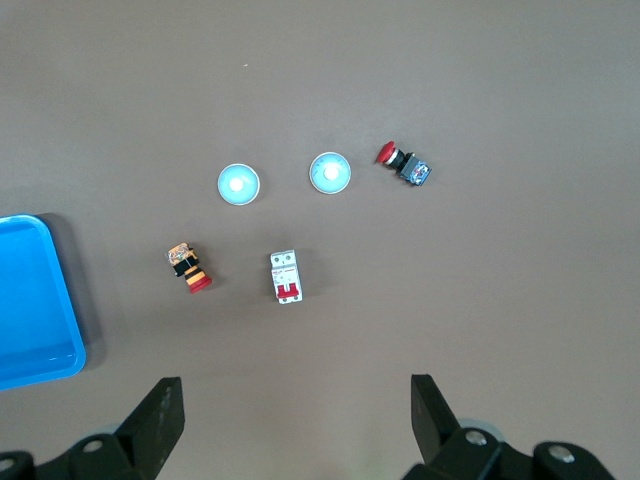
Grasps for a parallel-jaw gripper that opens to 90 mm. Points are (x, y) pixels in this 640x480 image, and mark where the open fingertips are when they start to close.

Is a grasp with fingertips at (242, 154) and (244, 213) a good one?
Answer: Yes

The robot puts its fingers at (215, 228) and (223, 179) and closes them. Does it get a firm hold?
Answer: No

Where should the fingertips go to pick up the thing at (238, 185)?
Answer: [[237, 157], [242, 210]]

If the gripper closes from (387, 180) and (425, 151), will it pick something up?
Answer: Yes

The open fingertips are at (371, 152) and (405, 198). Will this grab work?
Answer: No

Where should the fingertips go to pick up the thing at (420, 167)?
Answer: [[392, 179], [412, 149]]

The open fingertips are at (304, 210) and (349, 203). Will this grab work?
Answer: No

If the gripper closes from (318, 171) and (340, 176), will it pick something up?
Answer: No

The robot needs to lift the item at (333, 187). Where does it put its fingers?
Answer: [[323, 147], [335, 198]]

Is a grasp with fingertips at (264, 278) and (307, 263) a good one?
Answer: Yes

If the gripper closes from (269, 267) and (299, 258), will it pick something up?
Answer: Yes

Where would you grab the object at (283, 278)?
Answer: [[268, 279], [305, 272]]

